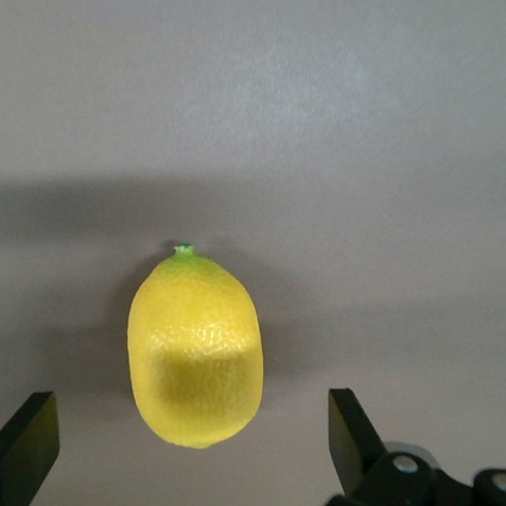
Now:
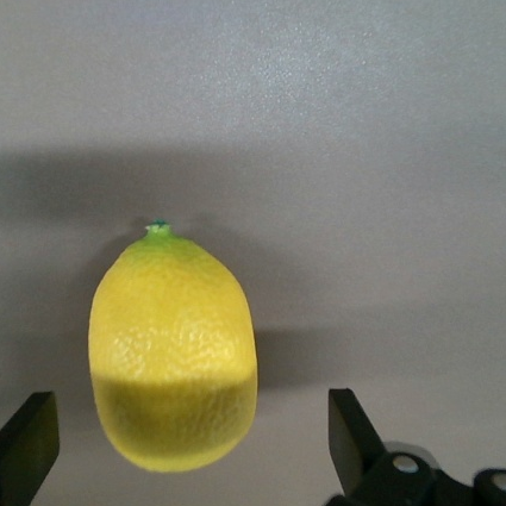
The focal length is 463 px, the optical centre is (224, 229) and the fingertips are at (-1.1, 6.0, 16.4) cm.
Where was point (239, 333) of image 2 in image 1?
[249, 332]
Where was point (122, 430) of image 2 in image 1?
[155, 407]
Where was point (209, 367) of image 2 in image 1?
[226, 358]
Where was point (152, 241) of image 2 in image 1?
[180, 258]
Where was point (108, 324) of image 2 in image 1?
[147, 323]
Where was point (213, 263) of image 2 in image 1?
[228, 277]
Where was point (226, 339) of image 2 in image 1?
[239, 337]
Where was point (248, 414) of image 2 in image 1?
[257, 394]
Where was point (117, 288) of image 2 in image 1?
[153, 295]
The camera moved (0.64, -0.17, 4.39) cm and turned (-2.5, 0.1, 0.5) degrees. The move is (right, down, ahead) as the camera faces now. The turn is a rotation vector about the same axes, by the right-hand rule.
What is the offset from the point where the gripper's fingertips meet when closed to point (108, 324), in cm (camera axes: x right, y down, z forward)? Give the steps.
In image 1: (147, 323)
Lens distortion: small
Corrected for the turn = (147, 323) rotated by (2.5, -0.1, -0.5) degrees = (148, 303)
Disparity in x = 148 - 108 = 40 px
Pixels from centre = 148 - 224 = -76 px
Depth = (focal length · move right - pixels from centre · move ahead) / disparity = (463 · 0.64 - (-76) · 4.39) / 40 = (296.32 - (-333.64)) / 40 = 629.96 / 40 = 15.7 cm
Right of the camera = (x - centre x) · depth / focal length = (108 - 224) · 15.7 / 463 = -3.9 cm
Down from the camera = (y - centre y) · depth / focal length = (324 - 229) · 15.7 / 463 = 3.2 cm
Offset = (right, down, depth) - fingertips = (-3.9, 3.2, 15.7) - (-1.1, 6.0, 16.4) = (-2.8, -2.8, -0.7) cm
If I closed now, would that point be between the fingertips? no
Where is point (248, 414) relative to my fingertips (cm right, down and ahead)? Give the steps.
In image 1: (257, 394)
Lens distortion: small
Corrected for the turn = (257, 394) rotated by (2.5, -0.1, -0.5) degrees = (257, 371)
Disparity in y = 371 - 414 = -43 px
Pixels from centre = 371 - 229 = 142 px
Depth = (focal length · move down - pixels from centre · move ahead) / disparity = (463 · (-0.17) - 142 · 4.39) / (-43) = (-78.71 - 623.38) / (-43) = -702.09 / (-43) = 16.3 cm
Right of the camera = (x - centre x) · depth / focal length = (248 - 224) · 16.3 / 463 = 0.8 cm
Down from the camera = (y - centre y) · depth / focal length = (414 - 229) · 16.3 / 463 = 6.5 cm
Offset = (right, down, depth) - fingertips = (0.8, 6.5, 16.3) - (-1.1, 6.0, 16.4) = (1.9, 0.5, -0.1) cm
If I closed now, would that point be between the fingertips? yes
